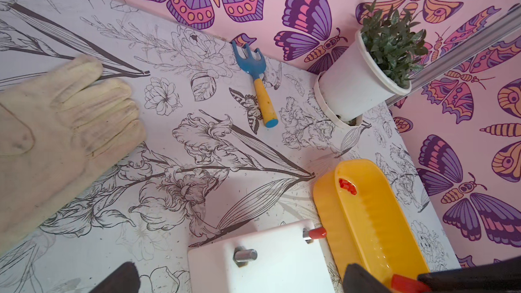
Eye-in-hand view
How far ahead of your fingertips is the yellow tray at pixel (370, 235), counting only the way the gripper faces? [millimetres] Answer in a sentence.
Moving straight along its axis, the tool tip reaches the level of the yellow tray after 250 millimeters.

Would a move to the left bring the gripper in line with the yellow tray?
no

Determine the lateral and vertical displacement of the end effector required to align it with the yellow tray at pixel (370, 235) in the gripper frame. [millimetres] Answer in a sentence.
Move the gripper 260 millimeters to the right and 239 millimeters down.

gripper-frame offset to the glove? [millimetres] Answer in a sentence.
The TCP reaches the glove after a tool-frame translation of 217 millimeters to the left, 3 millimeters up and 146 millimeters forward.

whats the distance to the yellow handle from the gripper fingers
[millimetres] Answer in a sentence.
The gap from the gripper tips to the yellow handle is around 320 millimeters.

